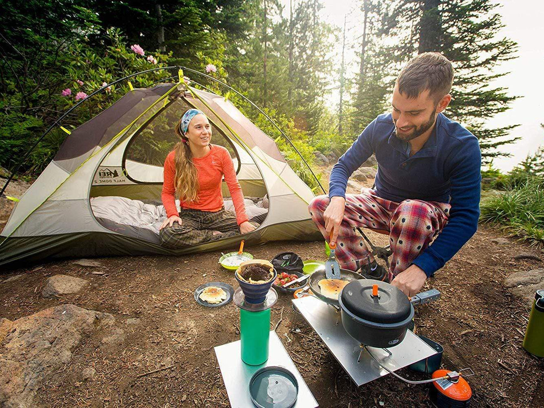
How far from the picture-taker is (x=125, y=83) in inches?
181

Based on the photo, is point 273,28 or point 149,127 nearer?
point 149,127

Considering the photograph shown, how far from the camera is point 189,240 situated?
270 centimetres

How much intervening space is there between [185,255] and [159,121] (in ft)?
9.11

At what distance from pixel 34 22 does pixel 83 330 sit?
601cm

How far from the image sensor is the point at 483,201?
4.28 metres

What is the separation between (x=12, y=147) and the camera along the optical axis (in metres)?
4.72

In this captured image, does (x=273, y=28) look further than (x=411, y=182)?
Yes

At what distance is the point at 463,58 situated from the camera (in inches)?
286

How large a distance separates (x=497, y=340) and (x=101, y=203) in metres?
4.19

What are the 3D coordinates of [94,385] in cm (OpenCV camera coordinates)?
(-98, 100, 145)

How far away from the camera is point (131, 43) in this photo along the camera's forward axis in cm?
572

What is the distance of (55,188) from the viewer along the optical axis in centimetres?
257

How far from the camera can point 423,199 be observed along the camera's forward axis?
6.19ft

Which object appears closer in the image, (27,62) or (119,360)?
(119,360)

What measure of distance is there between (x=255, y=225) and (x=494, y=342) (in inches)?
84.0

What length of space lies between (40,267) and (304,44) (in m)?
15.2

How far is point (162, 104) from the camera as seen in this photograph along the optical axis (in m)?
3.18

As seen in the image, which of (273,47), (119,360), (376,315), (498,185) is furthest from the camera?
(273,47)

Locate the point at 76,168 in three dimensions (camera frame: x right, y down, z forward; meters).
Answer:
(-1.96, -0.36, 2.64)

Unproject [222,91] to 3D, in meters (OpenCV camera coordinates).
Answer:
(-1.12, -2.54, 5.94)

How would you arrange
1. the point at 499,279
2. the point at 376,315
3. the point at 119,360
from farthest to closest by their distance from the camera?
the point at 499,279 → the point at 119,360 → the point at 376,315

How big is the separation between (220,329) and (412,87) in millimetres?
1941
